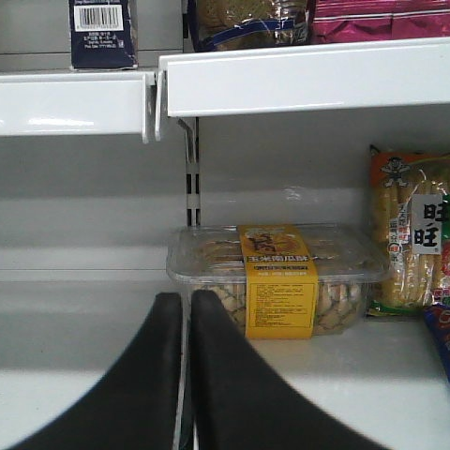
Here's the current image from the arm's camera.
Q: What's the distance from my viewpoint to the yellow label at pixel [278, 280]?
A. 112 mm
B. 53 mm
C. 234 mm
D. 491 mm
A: D
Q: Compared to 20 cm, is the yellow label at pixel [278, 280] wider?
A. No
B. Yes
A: A
